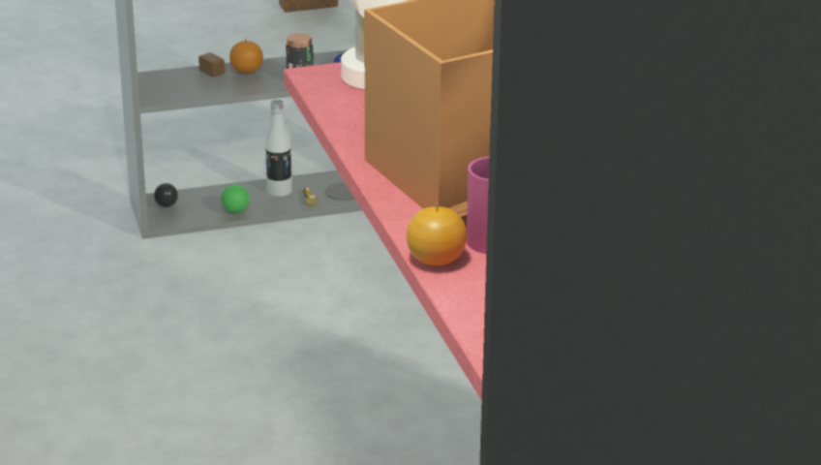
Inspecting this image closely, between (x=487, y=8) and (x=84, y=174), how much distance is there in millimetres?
2195

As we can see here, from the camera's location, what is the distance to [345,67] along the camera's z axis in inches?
106.96

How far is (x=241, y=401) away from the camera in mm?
3637

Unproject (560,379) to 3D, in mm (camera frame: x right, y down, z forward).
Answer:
(163, 160, 2012)

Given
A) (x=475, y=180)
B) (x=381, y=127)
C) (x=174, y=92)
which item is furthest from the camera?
(x=174, y=92)

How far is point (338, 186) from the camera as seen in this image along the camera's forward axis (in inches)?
173.55

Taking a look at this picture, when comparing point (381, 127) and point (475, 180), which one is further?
point (381, 127)

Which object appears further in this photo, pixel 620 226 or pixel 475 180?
pixel 475 180

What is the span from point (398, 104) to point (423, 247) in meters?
0.24

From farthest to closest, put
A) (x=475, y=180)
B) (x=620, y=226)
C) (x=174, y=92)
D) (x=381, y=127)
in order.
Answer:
1. (x=174, y=92)
2. (x=381, y=127)
3. (x=475, y=180)
4. (x=620, y=226)

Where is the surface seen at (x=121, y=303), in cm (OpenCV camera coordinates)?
(-62.2, 15.3, 396.1)

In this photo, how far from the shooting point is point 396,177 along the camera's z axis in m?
2.44

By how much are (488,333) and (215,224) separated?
7.715ft

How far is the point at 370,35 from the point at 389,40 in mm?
54

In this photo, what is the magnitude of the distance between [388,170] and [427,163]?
116 millimetres

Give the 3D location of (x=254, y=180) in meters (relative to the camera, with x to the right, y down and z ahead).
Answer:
(-0.377, -0.125, 4.440)

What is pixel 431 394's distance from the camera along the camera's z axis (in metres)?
3.66

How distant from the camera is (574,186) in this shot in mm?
1899

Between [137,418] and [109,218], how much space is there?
83.3 centimetres

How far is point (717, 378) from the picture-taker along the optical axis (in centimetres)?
208.1

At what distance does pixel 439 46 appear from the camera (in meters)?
2.48

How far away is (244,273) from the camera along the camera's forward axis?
13.379ft
